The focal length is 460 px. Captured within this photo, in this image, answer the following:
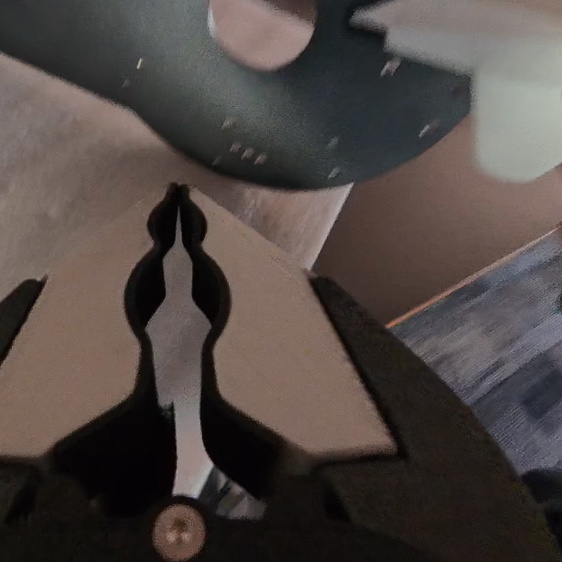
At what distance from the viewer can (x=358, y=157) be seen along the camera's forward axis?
19.5 cm

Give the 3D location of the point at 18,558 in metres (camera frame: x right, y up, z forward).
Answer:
(-0.028, -0.029, 0.048)

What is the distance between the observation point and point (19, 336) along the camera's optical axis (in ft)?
0.245

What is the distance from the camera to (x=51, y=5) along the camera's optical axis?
0.173 meters

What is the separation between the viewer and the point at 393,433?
2.91 inches

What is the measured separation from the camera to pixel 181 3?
0.527ft

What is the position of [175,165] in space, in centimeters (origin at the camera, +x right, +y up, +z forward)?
(-5.3, 5.7, 21.4)

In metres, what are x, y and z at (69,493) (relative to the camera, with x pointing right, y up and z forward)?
(-0.027, -0.026, 0.057)

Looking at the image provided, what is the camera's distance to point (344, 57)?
164mm

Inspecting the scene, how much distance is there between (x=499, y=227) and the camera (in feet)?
0.937

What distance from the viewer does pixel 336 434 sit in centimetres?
7.2

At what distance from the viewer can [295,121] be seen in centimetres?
18.8
